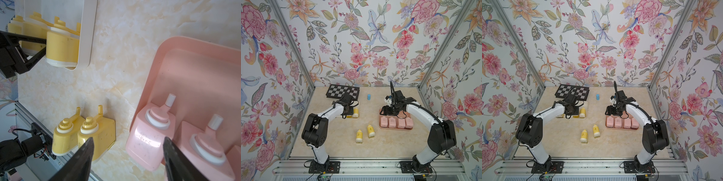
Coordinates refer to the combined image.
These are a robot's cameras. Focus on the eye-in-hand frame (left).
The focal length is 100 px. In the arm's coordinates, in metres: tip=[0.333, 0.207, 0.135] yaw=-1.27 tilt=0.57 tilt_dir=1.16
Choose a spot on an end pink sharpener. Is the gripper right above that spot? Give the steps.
End pink sharpener: at (149, 133)
Where the gripper would land: (143, 124)
Offset right in the image: about 0.008 m
Offset up in the image: about -0.010 m
Image right, in the arm's axes = (cos(yaw), sin(yaw)) = (cos(-1.27), sin(-1.27)) = (0.296, -0.955)
Image up, in the arm's axes = (-sin(yaw), cos(yaw)) = (0.955, 0.296)
Move = offset right * image right + offset up * image up = 0.008 * (0.296, -0.955) + (-0.010) * (0.955, 0.296) = (-0.007, -0.011) m
Goal = tip + move = (0.333, 0.207) + (-0.007, -0.011) = (0.326, 0.196) m
Length of the move = sqrt((-0.007)^2 + (-0.011)^2) = 0.013 m
Lined up (within 0.02 m)? 0.013 < 0.02, so yes
